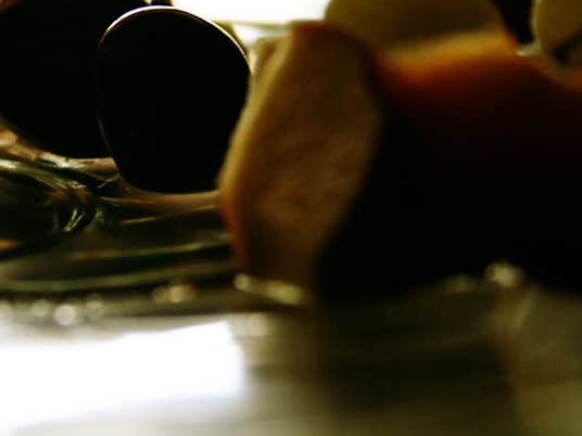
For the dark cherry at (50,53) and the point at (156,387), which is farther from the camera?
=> dark cherry at (50,53)
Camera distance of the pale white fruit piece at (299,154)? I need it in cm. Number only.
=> 20.2
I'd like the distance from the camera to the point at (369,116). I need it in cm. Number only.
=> 19.6
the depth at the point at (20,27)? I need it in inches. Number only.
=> 11.1
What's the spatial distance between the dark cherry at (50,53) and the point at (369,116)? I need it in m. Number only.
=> 0.092
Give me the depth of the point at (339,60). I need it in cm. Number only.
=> 19.9
